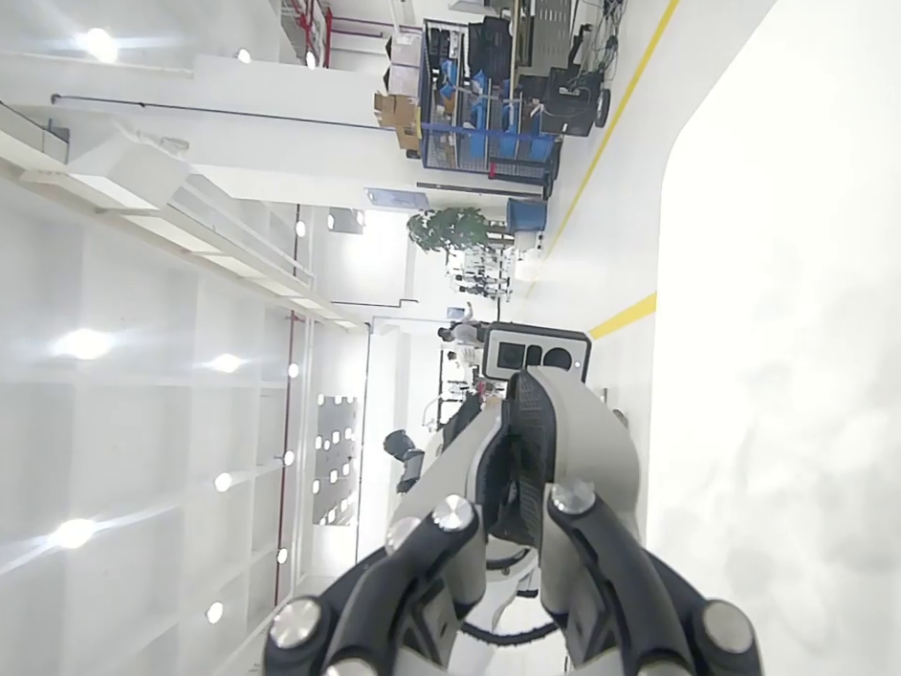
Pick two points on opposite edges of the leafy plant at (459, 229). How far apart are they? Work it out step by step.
Actual size ~ 111.8 cm
Edges: (411, 237), (490, 224)
Size in pixels = sqrt((490 - 411)**2 + (237 - 224)**2) = 80 px
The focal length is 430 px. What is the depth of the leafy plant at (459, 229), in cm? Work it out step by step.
Distance = focal length * actual size / size in pixels = 430 * 111.8 / 80 = 600.9 cm
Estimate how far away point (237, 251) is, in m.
5.505
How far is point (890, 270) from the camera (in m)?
0.221
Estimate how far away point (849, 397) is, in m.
0.237
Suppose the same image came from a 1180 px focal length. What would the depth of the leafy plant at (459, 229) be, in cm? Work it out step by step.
Distance = focal length * actual size / size in pixels = 1180 * 111.8 / 80 = 1649.0 cm
